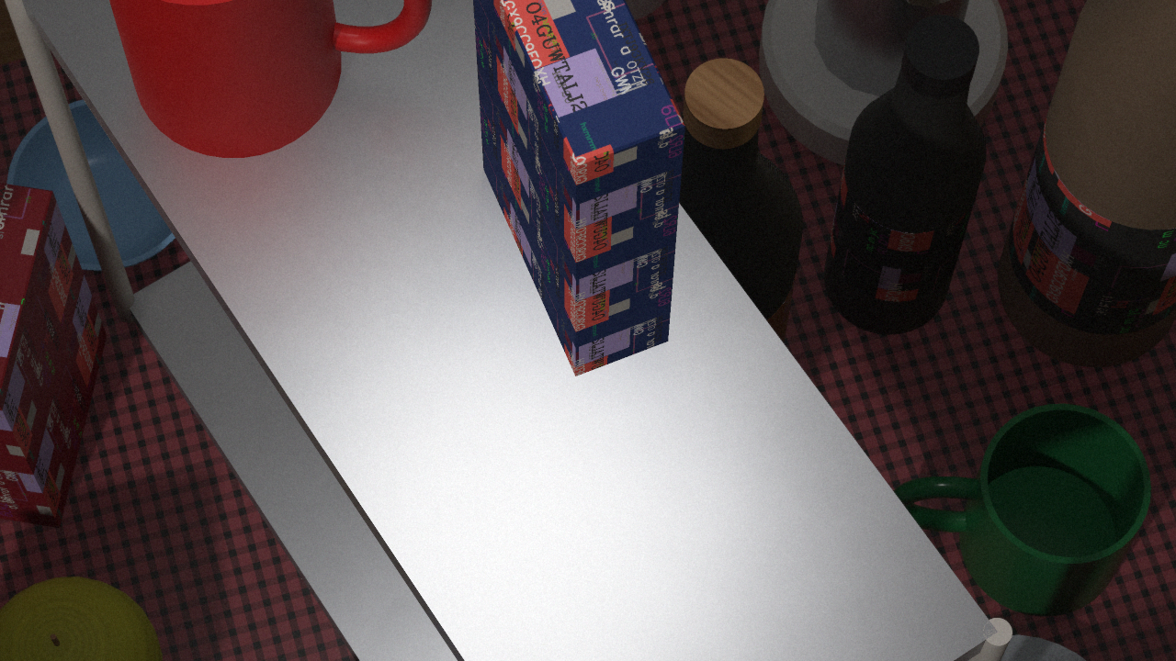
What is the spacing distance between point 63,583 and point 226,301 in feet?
0.892

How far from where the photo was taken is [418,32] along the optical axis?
1.057m

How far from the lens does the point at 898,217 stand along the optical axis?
1.281m

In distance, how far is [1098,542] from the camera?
135.5cm

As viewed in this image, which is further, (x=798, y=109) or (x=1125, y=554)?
(x=798, y=109)

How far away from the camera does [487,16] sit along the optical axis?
950 millimetres

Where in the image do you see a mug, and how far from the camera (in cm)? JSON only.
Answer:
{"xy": [1048, 504], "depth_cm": 136.2}

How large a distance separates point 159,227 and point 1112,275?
45.2 cm

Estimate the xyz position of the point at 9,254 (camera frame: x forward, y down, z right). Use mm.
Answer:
(1237, -32, -243)

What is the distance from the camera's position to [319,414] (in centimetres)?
104.5

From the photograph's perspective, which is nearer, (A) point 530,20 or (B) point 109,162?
(A) point 530,20

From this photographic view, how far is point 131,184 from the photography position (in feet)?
4.671

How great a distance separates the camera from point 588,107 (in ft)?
2.953

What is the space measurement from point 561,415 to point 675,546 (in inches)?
2.49

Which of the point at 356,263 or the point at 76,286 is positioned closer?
the point at 356,263

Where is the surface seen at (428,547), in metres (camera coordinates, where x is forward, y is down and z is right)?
(1.026, 0.076, -0.056)

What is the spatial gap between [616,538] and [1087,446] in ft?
1.227

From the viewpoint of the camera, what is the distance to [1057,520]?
4.459ft
